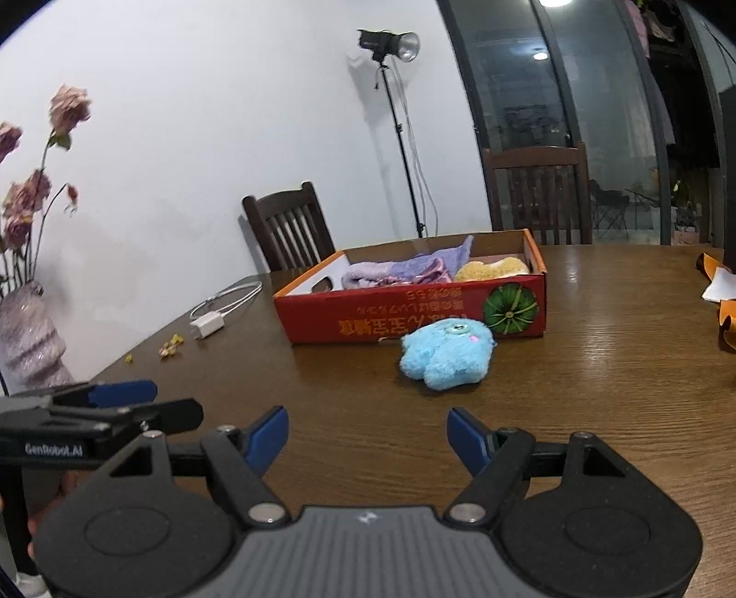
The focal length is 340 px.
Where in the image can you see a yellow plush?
(492, 269)

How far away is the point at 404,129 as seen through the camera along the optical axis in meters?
1.640

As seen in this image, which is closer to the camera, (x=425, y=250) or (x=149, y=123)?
(x=425, y=250)

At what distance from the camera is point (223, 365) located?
450mm

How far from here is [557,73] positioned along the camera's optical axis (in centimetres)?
125.4

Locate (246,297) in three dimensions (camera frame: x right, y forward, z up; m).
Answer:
(-0.277, 0.737, 0.079)

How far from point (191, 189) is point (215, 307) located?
34.3cm

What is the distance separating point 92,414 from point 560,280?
53.5cm

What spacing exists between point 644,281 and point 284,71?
1.417 meters

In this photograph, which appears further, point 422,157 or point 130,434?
point 422,157

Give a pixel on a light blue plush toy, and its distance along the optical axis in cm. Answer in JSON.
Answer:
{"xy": [444, 354], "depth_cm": 29.0}

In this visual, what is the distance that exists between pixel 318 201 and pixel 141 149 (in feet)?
2.332

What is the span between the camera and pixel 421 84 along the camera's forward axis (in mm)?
1531

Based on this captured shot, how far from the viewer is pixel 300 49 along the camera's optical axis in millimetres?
1134

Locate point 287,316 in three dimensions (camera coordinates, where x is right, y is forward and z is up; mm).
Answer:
(-103, 427, 20)

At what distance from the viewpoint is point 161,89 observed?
618 millimetres

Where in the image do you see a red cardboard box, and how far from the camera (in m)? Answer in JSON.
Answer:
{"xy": [414, 318], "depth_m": 0.367}

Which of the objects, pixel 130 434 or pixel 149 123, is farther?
pixel 149 123

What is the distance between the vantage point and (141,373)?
49.9 centimetres

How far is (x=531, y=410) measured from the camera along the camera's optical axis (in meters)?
0.243
